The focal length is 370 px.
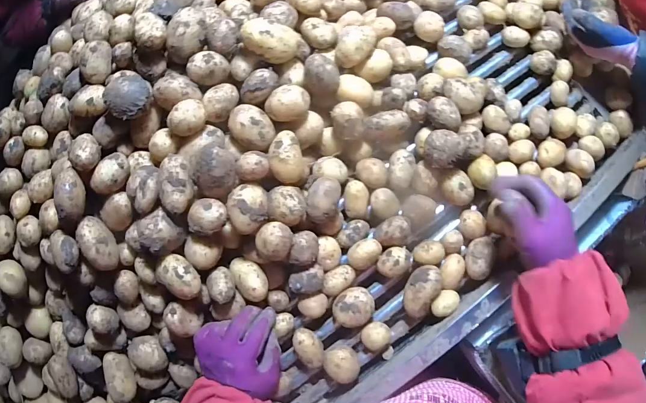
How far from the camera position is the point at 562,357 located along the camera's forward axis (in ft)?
0.904

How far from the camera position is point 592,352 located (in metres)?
0.258

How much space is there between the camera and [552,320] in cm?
28.6

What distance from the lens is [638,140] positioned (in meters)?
0.422

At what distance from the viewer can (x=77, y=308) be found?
43.0 centimetres

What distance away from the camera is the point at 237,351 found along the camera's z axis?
0.407 metres

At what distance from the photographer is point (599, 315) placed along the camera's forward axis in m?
0.263

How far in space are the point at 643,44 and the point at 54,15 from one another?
1081mm

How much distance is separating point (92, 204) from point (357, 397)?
0.417 m

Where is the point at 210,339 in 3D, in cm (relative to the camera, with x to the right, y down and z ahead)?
(-14.2, 16.4, 41.9)

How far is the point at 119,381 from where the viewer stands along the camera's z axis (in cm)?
42.6

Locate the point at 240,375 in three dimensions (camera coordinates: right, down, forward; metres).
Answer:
(-0.103, 0.203, 0.400)

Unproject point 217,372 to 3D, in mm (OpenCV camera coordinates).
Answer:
(-133, 201, 403)

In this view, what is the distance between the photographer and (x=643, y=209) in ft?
1.399

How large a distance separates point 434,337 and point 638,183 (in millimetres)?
391
